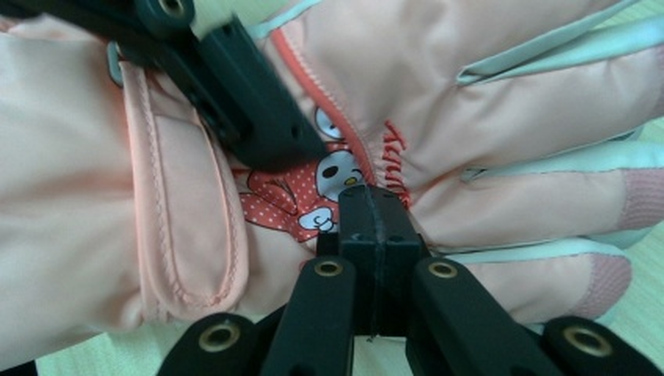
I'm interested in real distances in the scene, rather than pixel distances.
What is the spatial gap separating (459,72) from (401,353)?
88 mm

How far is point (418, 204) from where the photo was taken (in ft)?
0.373

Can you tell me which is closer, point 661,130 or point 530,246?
point 530,246

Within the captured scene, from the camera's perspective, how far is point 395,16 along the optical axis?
101mm

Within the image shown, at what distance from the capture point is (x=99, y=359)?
0.128 m

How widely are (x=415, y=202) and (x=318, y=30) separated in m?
0.063

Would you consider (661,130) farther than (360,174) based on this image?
Yes

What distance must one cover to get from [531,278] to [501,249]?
12 mm

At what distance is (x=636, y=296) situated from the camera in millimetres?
118

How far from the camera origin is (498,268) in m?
0.107

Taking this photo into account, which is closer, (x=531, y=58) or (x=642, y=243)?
(x=531, y=58)

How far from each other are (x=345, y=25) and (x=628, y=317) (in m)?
0.130

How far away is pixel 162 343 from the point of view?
128 mm

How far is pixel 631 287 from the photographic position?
0.122 metres

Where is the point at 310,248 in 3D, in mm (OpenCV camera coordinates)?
(-6, 19, 107)

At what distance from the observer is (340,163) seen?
0.356 feet

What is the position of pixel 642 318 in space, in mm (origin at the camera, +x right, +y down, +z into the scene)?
(104, 44, 113)
